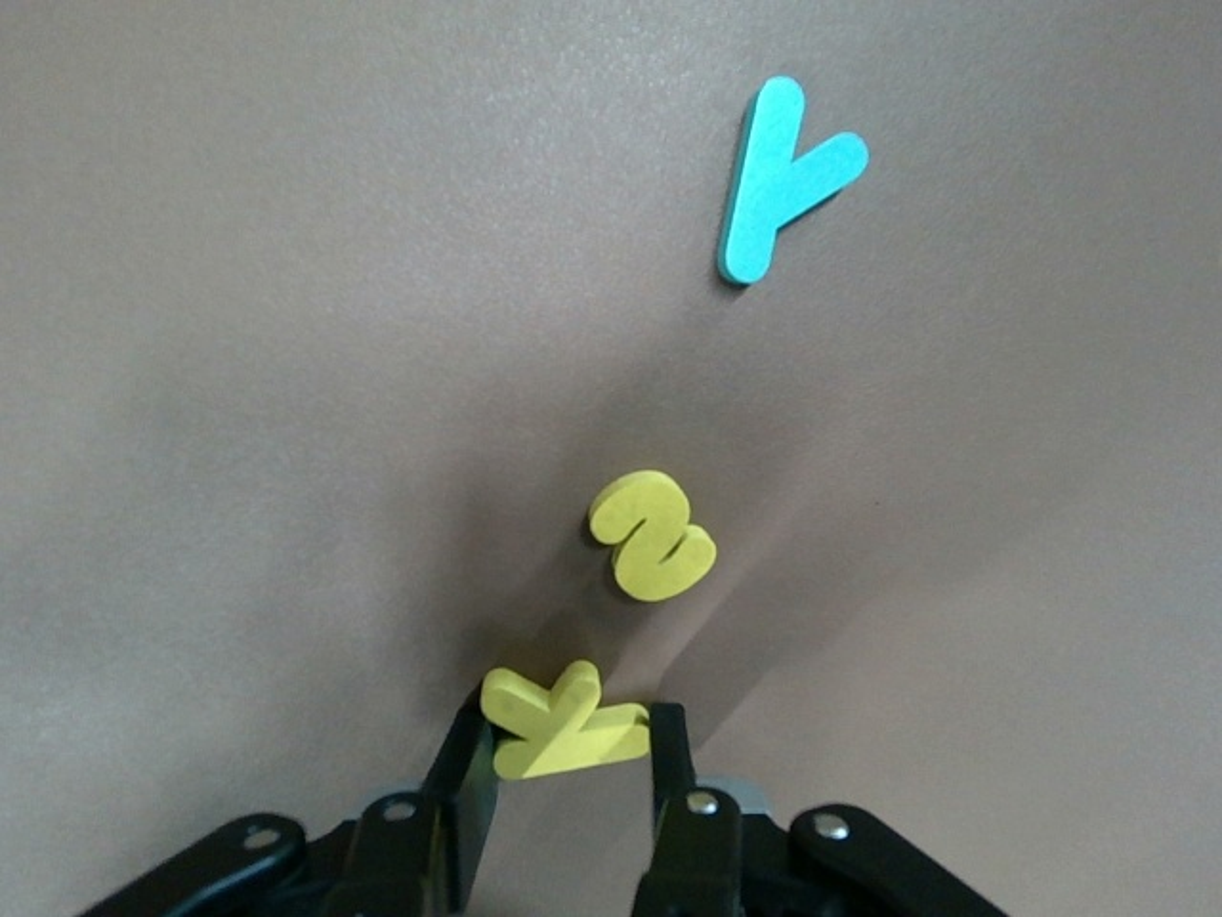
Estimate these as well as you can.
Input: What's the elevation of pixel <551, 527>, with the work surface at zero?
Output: 0.0cm.
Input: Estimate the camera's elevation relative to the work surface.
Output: 14.1cm.
